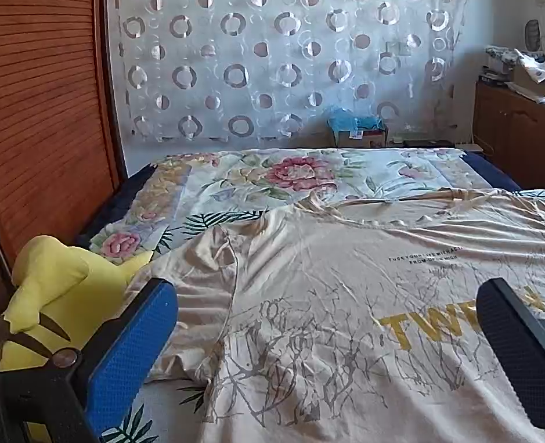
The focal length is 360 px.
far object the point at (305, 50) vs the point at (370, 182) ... The point at (305, 50).
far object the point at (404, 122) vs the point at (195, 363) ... The point at (404, 122).
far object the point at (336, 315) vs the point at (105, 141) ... The point at (105, 141).
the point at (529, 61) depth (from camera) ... 139.9 centimeters.
